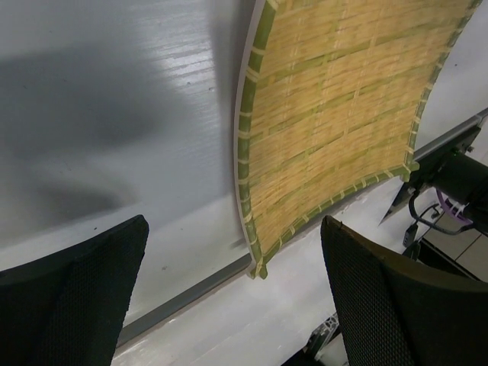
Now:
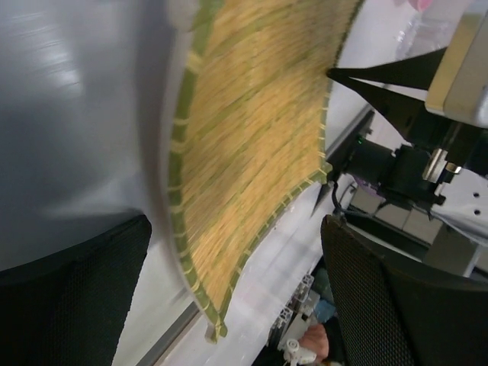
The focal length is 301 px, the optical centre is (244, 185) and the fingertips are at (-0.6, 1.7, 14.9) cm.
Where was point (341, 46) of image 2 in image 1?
[456, 33]
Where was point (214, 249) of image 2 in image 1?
[272, 196]
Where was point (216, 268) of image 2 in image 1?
[271, 215]
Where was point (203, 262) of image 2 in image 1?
[260, 203]
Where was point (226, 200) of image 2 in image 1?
[293, 154]
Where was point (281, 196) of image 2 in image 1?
[354, 178]
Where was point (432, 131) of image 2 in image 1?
out of view
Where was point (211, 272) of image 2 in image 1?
[265, 216]
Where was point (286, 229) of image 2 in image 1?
[353, 222]
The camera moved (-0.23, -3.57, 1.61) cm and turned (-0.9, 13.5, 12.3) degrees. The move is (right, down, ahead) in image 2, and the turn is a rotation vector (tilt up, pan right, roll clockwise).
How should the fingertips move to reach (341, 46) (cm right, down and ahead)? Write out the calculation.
In image 1: (456, 33)
Lens distortion: small
Without the rotation = (456, 33) rotated by (0.9, -13.5, -12.3) degrees = (333, 14)
Shift in y = 14 - 46 = -32 px
Pixels from centre = 14 - 185 = -171 px
Depth = (focal length × move down - pixels from centre × move ahead) / shift = (301 × (-3.57) - (-171) × 1.61) / (-32) = (-1074.57 - (-275.31)) / (-32) = -799.26 / (-32) = 25.0 cm
Right of the camera ≈ 8.3 cm
Down from the camera ≈ -11.7 cm
Offset = (right, down, depth) - fingertips = (8.3, -11.7, 25.0) - (-0.6, 1.7, 14.9) = (8.9, -13.4, 10.1) cm
Is that point where the fingertips would close? no
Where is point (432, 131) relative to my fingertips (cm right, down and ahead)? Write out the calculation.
In image 1: out of view, so can't triangulate
Estimated depth ≈ 16.3 cm
Right of the camera ≈ 10.4 cm
Down from the camera ≈ -3.0 cm
Offset = (right, down, depth) - fingertips = (10.4, -3.0, 16.3) - (-0.6, 1.7, 14.9) = (11.0, -4.7, 1.4) cm
Is that point where the fingertips would close? no
